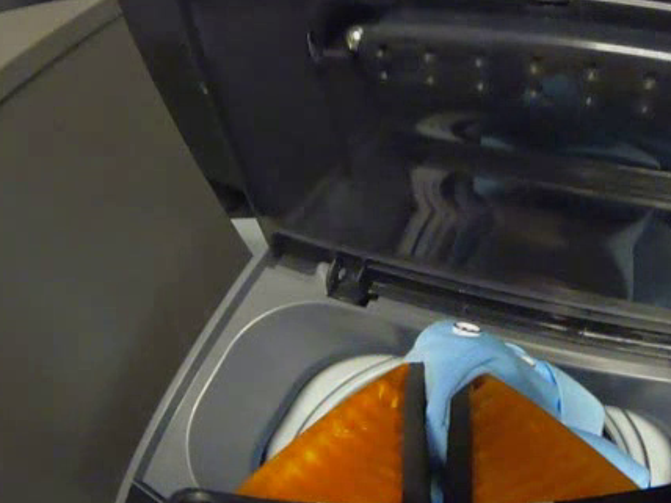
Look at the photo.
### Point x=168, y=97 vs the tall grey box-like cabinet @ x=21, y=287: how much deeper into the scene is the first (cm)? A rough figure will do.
69

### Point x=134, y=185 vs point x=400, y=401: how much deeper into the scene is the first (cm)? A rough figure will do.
14

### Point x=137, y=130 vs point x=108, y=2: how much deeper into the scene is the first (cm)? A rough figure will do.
5

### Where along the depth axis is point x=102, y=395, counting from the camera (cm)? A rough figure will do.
27

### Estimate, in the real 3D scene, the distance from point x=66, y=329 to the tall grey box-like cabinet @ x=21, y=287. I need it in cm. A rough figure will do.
4

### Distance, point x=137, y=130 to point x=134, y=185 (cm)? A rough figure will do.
3

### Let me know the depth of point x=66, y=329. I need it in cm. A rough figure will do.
25

